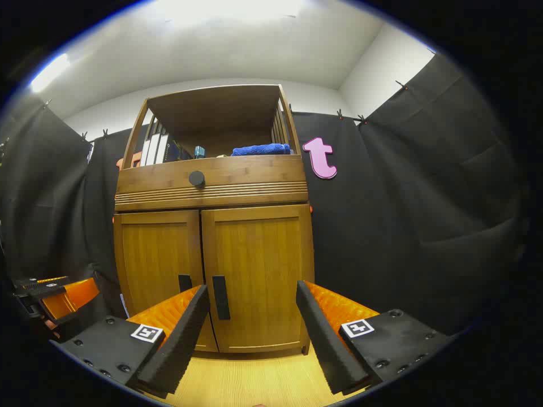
The estimated depth of the shoe cabinet at (x=212, y=226) from the camera is 0.4 m.
The depth of the point at (x=304, y=87) is 1.8 m.
The z-distance from the camera to the point at (x=198, y=246) is 0.4 m.
The point at (x=207, y=83) and the point at (x=258, y=131) differ in depth, and the closer of them is the point at (x=258, y=131).
Of the point at (x=212, y=73) and the point at (x=300, y=141), the lower depth value goes to the point at (x=300, y=141).
